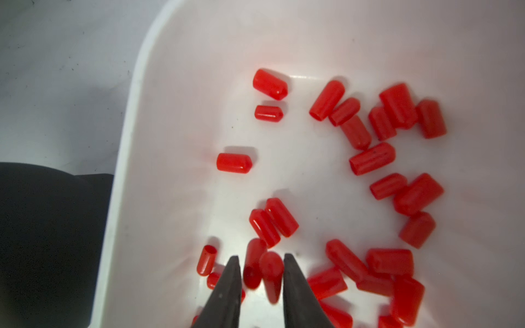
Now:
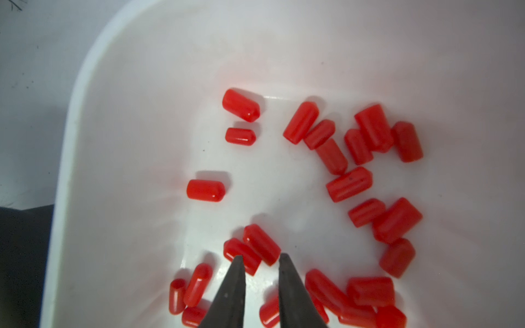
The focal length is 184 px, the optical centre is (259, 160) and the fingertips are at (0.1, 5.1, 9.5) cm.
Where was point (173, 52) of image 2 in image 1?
[220, 27]
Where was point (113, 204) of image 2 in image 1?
[160, 163]
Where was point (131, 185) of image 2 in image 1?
[175, 149]
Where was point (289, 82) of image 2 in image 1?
[316, 62]
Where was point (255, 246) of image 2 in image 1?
[276, 218]
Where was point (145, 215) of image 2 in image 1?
[180, 181]
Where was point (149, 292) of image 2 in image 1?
[178, 255]
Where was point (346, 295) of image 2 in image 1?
[365, 264]
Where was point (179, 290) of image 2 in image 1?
[210, 253]
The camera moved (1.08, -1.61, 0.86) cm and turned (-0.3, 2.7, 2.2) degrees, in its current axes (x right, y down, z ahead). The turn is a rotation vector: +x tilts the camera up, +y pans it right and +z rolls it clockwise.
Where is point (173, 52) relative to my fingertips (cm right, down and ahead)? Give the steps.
Same point in image 1: (220, 27)
Lens distortion: small
Without the rotation = (220, 27) rotated by (0.3, -2.7, -2.2) degrees = (205, 26)
Disparity in x = 205 - 173 = 32 px
Pixels from centre = 205 - 259 = -54 px
Depth = (focal length × move right - pixels from centre × move ahead) / disparity = (184 × 1.08 - (-54) × 0.86) / 32 = (198.72 - (-46.44)) / 32 = 245.16 / 32 = 7.7 cm
Right of the camera ≈ -3.6 cm
Down from the camera ≈ -4.2 cm
Offset = (right, down, depth) - fingertips = (-3.6, -4.2, 7.7) - (0.1, 5.1, 9.5) = (-3.7, -9.3, -1.8) cm
Between the fingers? no
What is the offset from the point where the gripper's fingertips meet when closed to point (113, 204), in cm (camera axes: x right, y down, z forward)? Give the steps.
Same point in image 1: (160, 163)
Lens distortion: small
Without the rotation = (160, 163) rotated by (0.3, -2.7, -2.2) degrees = (149, 166)
Disparity in y = 166 - 204 = -38 px
Pixels from centre = 166 - 160 = 6 px
Depth = (focal length × move down - pixels from centre × move ahead) / disparity = (184 × (-1.61) - 6 × 0.86) / (-38) = (-296.24 - 5.16) / (-38) = -301.4 / (-38) = 7.9 cm
Right of the camera = (x - centre x) × depth / focal length = (113 - 259) × 7.9 / 184 = -6.3 cm
Down from the camera = (y - centre y) × depth / focal length = (204 - 160) × 7.9 / 184 = 1.9 cm
Offset = (right, down, depth) - fingertips = (-6.3, 1.9, 7.9) - (0.1, 5.1, 9.5) = (-6.4, -3.2, -1.6) cm
Between the fingers? no
